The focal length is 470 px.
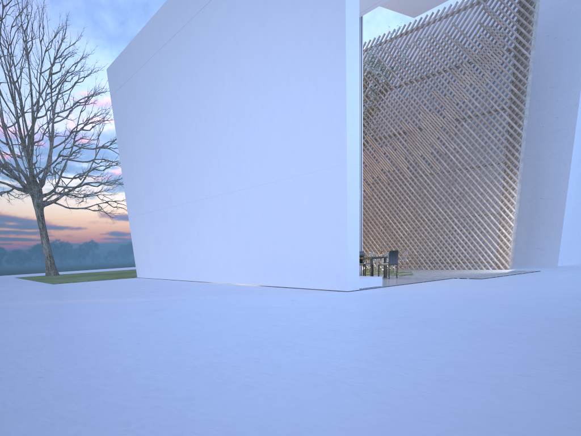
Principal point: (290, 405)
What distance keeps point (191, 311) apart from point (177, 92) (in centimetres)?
554

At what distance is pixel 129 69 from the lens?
919 centimetres

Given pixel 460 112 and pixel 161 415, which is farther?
pixel 460 112

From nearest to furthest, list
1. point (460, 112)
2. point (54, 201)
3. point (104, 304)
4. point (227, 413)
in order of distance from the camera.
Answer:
point (227, 413) < point (104, 304) < point (460, 112) < point (54, 201)

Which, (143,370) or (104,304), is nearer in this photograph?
(143,370)

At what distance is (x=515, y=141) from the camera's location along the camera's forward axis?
24.4 ft

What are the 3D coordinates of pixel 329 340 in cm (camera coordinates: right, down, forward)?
(24, -39, 283)

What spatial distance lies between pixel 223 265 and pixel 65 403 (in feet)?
21.3

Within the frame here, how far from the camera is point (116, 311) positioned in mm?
4864

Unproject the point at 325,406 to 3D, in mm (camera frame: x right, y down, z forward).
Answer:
(126, 1, 1690)

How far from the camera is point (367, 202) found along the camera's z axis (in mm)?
9686

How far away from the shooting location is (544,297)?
14.0 feet

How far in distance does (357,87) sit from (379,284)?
2.15 metres

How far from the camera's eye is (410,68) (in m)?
8.32

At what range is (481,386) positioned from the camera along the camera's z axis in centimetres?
183

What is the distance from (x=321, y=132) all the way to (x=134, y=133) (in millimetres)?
6119

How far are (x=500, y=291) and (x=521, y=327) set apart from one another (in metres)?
2.21

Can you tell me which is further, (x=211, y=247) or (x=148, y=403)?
(x=211, y=247)

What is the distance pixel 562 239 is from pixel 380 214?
336cm

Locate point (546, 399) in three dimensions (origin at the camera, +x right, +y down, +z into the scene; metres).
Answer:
(0.90, -0.02, 1.64)

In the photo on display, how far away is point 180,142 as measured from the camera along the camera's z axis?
321 inches

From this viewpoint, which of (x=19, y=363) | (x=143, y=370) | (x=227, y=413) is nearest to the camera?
(x=227, y=413)

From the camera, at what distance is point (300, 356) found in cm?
248
